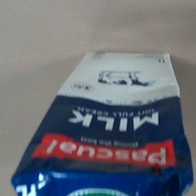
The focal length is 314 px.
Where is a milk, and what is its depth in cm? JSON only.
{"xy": [111, 143], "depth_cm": 13.3}
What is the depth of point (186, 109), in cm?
30.3
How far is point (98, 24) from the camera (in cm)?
27.5
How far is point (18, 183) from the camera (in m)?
0.108
